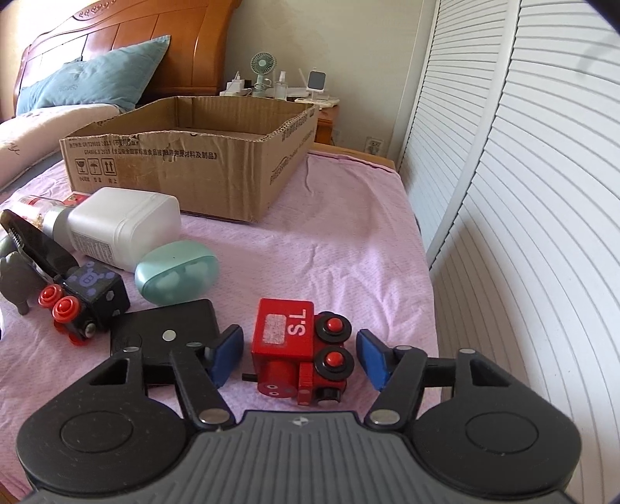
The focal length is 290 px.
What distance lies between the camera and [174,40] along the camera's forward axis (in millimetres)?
856

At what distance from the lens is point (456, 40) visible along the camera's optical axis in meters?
0.585

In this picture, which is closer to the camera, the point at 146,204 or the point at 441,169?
the point at 146,204

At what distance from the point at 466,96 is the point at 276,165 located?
0.652 meters

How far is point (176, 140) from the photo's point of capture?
0.200m

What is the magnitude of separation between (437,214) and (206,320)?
2.419ft

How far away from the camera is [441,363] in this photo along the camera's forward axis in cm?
8.5

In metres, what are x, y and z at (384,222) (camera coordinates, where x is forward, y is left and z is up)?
(0.267, -0.080, 0.041)

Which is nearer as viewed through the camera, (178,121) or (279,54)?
(178,121)

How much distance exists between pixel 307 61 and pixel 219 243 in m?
1.198

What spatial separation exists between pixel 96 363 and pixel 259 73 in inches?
45.68

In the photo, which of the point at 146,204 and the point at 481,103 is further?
the point at 481,103

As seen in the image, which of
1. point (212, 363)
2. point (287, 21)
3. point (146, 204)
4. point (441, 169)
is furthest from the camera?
point (287, 21)

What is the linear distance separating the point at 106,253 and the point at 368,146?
4.273 ft

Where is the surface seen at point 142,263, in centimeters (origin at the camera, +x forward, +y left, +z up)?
(17.1, 10.4, 0.2)

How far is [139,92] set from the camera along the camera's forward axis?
33.21 inches

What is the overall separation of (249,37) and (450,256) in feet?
3.953

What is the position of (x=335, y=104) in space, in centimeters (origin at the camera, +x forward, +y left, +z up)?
(102.9, -14.3, 64.9)

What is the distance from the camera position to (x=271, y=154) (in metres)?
0.218

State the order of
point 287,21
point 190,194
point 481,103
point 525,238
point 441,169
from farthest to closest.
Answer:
point 287,21 → point 441,169 → point 481,103 → point 525,238 → point 190,194

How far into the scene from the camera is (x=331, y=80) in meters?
1.081

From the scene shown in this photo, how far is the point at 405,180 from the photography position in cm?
111.9

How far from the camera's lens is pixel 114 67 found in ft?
2.474
